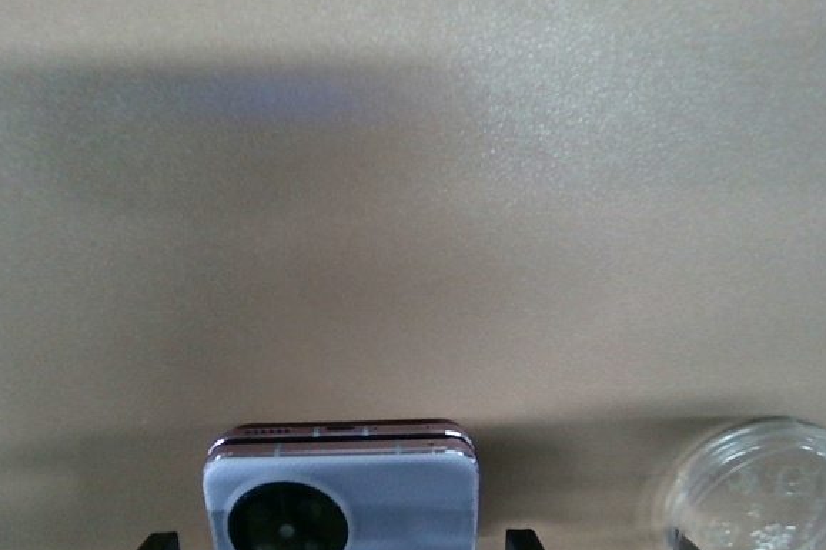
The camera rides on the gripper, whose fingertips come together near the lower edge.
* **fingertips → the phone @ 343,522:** 0.7 inches
